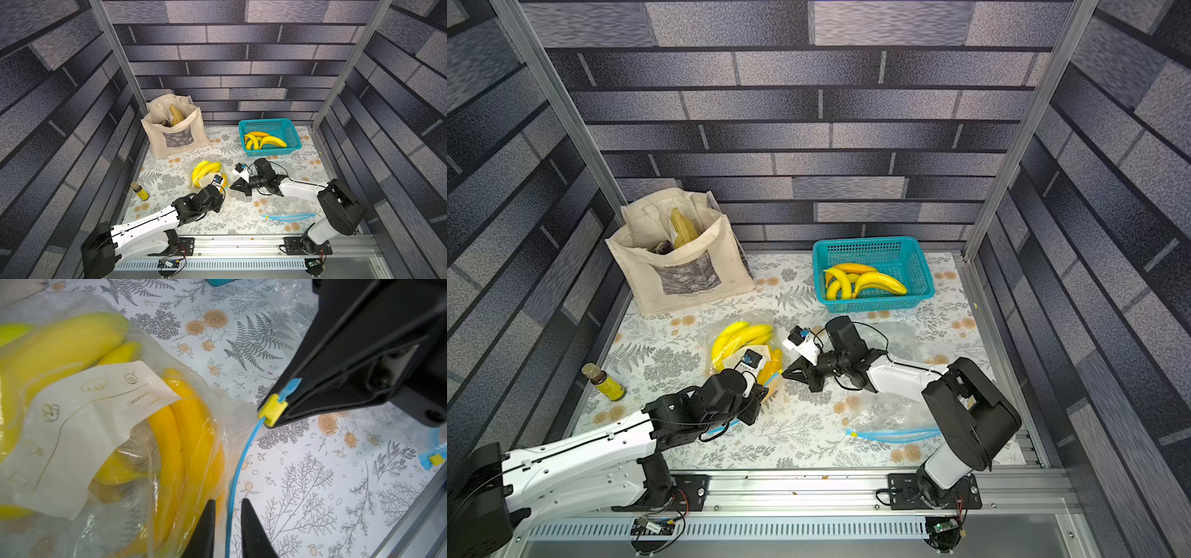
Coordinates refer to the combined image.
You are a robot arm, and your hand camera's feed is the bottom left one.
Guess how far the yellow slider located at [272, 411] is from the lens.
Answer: Approximately 8.1 cm.
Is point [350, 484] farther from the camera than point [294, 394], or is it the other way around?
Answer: Point [350, 484].
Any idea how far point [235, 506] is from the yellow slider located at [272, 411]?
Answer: Approximately 14.2 cm.
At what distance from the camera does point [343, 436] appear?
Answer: Approximately 22.8 cm.
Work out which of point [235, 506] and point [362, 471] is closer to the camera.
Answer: Point [235, 506].
